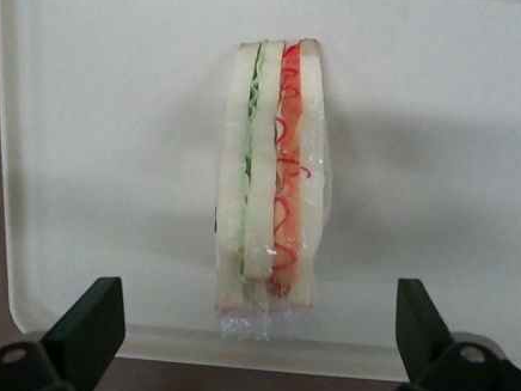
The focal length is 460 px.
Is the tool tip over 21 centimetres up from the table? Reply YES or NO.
NO

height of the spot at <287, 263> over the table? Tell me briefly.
It's 8.3 centimetres up.

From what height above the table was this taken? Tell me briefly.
It's 28.1 centimetres up.

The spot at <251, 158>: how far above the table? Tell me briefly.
It's 6.4 centimetres up.

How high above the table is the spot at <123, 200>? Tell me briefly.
Its height is 0.0 centimetres.

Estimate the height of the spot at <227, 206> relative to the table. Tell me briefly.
It's 7.3 centimetres up.

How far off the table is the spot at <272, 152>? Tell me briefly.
It's 6.4 centimetres up.

